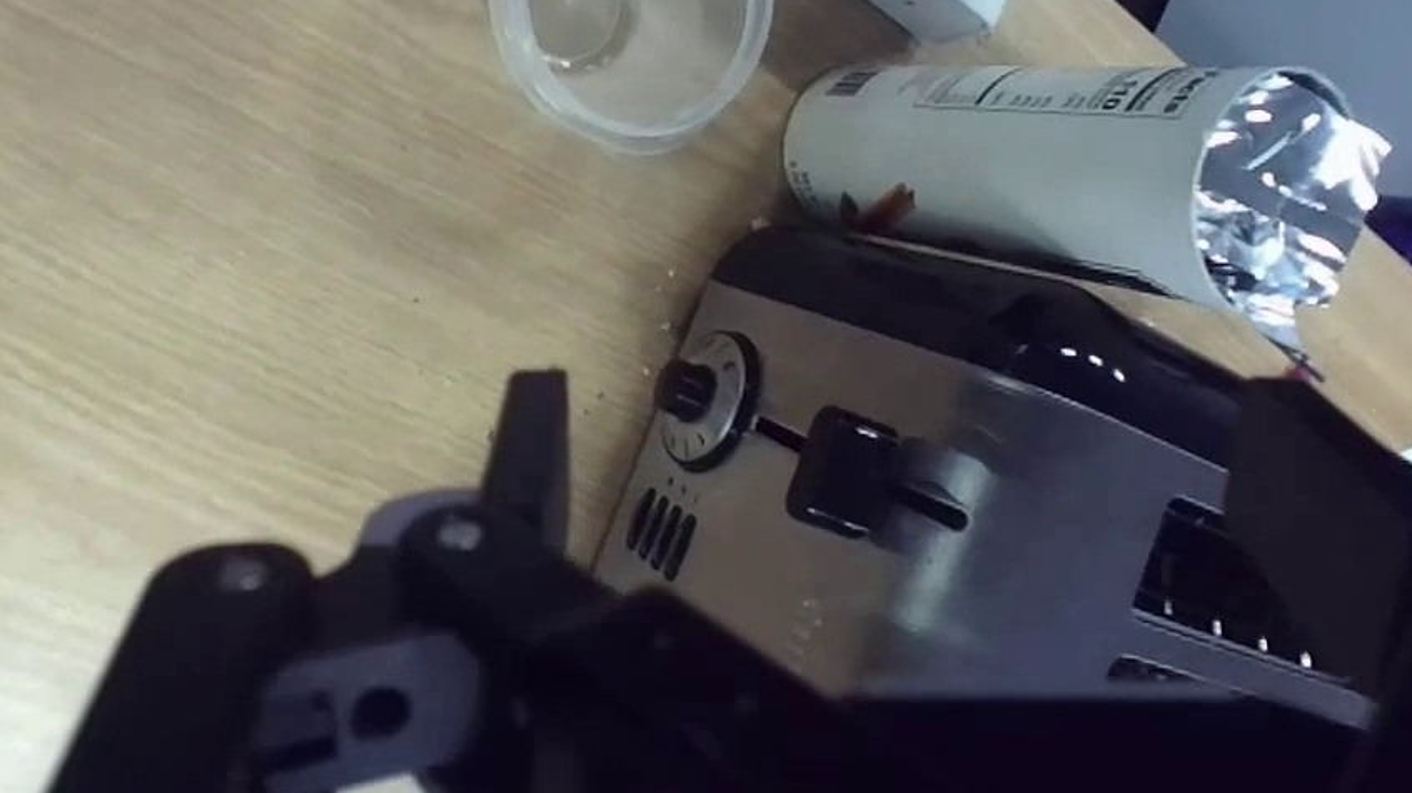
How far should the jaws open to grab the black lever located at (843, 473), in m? Something like 0.029 m.
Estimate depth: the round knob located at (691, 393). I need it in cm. Close to 42.2 cm.
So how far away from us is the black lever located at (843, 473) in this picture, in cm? Looks like 34.1 cm.
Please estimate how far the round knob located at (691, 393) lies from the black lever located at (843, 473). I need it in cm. Straight line: 9.3 cm.
